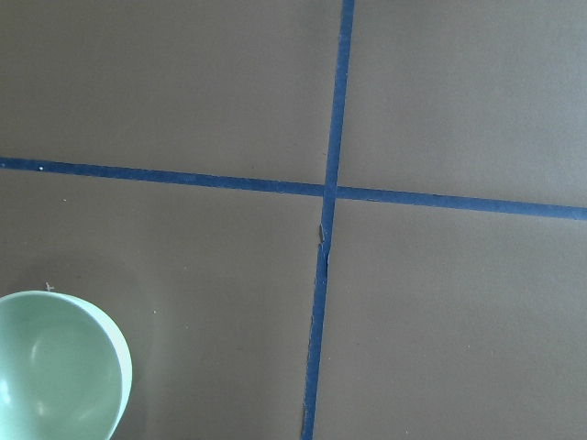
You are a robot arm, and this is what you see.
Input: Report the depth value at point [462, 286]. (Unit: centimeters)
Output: 34.8 centimeters, roughly.
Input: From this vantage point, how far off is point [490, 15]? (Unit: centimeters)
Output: About 35.3 centimeters.
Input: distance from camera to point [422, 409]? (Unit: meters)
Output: Approximately 0.347 meters.
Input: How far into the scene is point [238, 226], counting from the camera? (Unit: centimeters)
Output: 35.9 centimeters, roughly.
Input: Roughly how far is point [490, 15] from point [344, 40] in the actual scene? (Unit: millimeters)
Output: The distance is about 123 millimeters.
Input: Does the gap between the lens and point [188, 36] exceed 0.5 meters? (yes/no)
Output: No
